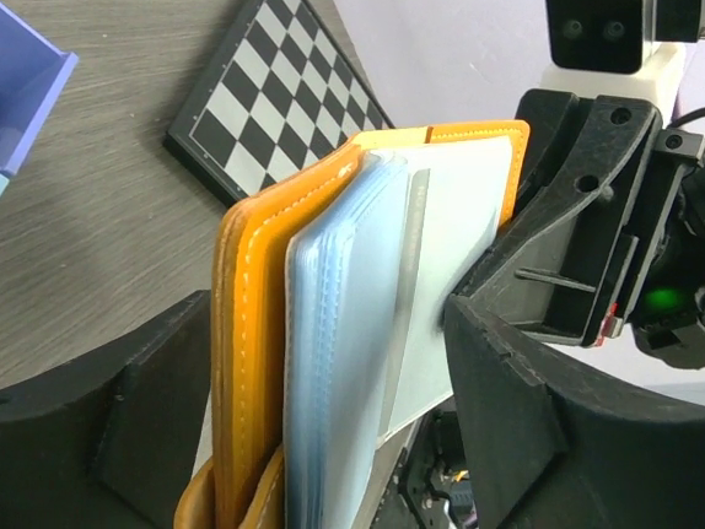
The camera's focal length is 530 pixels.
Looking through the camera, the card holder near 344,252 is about 9.6 cm away.
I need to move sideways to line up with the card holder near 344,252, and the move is 0.4 cm right.
